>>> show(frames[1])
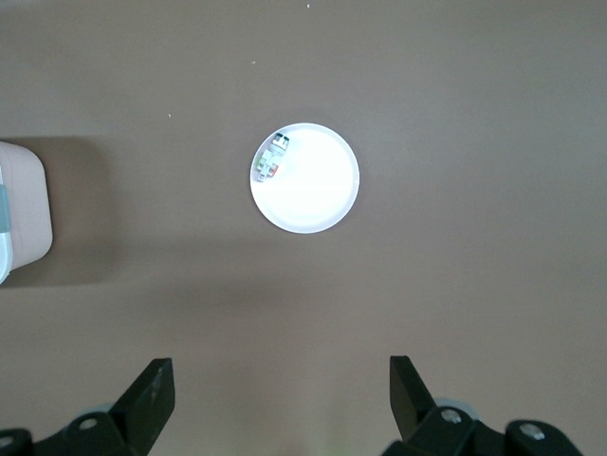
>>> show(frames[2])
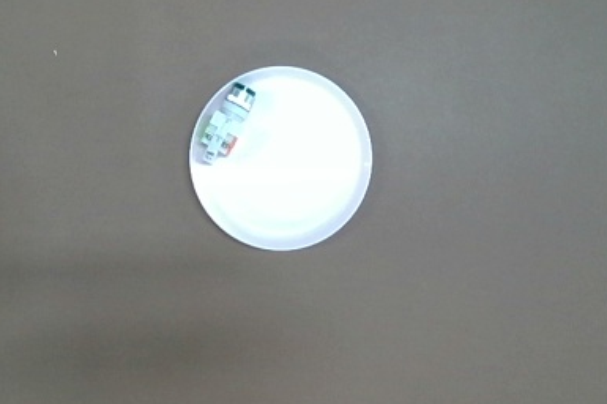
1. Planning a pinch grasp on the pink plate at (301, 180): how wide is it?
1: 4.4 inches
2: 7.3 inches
2
